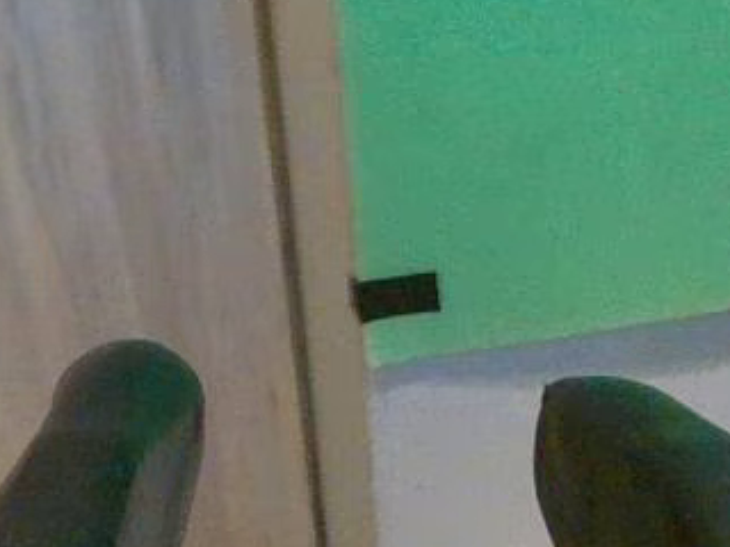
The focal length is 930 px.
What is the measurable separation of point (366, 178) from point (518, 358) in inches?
4.26

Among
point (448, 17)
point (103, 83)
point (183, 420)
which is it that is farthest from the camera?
point (103, 83)

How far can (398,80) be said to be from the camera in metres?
0.328

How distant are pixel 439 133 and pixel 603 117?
2.41 inches

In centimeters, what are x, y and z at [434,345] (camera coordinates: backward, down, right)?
(-37.6, 3.0, 2.7)

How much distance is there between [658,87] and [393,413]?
0.166m

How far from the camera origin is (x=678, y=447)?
3.15 inches

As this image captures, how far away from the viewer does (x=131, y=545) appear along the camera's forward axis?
2.66 inches

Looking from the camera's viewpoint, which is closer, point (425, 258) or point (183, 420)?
point (183, 420)

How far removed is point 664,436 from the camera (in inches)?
3.24

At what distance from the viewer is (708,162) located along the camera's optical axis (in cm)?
36.3

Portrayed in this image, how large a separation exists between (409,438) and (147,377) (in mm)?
325

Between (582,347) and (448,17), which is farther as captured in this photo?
(582,347)

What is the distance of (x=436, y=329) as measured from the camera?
0.373 metres

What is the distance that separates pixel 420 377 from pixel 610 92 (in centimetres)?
13.5

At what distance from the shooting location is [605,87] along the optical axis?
1.122 ft

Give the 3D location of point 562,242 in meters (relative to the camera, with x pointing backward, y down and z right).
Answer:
(-0.366, -0.011, 0.076)

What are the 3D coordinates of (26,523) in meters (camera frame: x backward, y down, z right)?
(-0.063, 0.018, -0.024)

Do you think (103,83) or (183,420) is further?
(103,83)

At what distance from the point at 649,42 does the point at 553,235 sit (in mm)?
78

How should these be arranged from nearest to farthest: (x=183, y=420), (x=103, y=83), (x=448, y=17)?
(x=183, y=420) → (x=448, y=17) → (x=103, y=83)

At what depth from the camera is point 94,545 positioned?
0.063 metres

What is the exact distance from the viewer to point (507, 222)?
1.174 ft
